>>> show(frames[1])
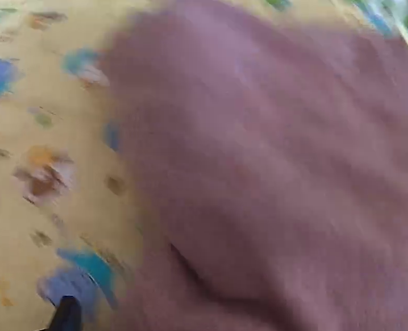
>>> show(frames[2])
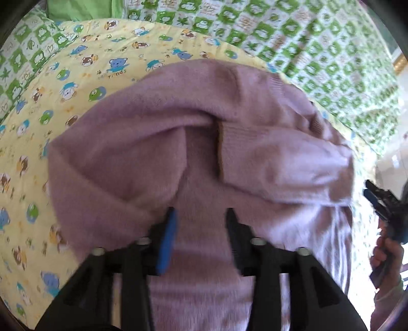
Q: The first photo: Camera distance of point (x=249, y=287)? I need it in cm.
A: 9.8 centimeters
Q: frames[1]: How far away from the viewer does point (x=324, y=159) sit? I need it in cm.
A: 13.5 centimeters
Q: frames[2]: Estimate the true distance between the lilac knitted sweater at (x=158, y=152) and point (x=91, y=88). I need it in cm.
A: 15.7 centimeters
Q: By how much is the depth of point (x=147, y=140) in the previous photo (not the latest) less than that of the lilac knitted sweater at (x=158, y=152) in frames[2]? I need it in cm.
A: 2.2 centimeters
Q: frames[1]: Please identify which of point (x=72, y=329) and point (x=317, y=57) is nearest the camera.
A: point (x=72, y=329)
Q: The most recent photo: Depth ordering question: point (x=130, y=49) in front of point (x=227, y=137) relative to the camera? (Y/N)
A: N
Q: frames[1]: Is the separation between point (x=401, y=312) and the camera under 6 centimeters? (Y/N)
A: N
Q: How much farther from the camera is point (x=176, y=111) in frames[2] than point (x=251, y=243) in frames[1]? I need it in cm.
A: 5.1 centimeters
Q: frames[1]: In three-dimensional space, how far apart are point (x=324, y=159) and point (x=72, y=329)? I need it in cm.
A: 12.0 centimeters
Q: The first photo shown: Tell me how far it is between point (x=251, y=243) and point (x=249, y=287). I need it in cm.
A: 1.4 centimeters
